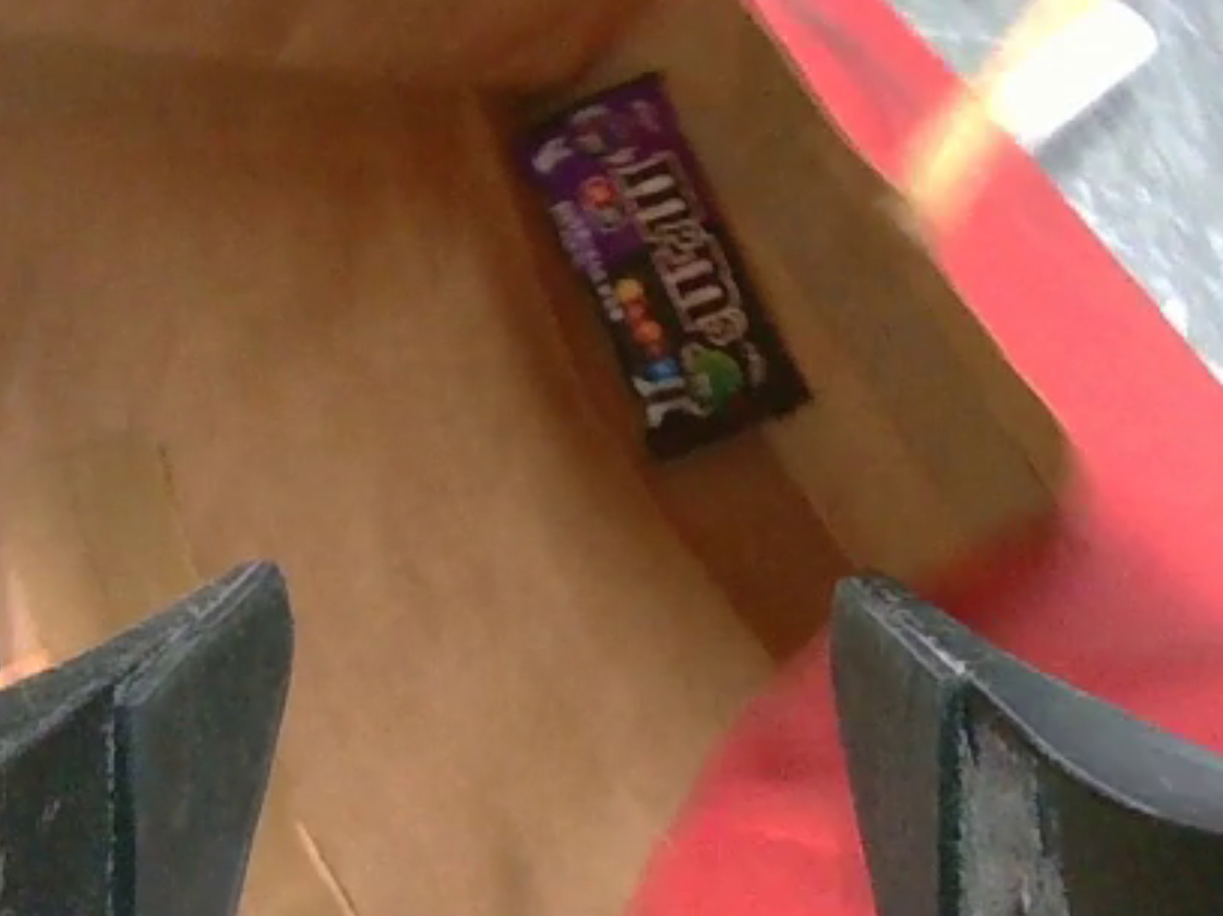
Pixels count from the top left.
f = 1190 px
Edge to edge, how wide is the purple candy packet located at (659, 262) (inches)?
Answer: 2.1
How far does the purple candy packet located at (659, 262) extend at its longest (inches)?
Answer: 5.2
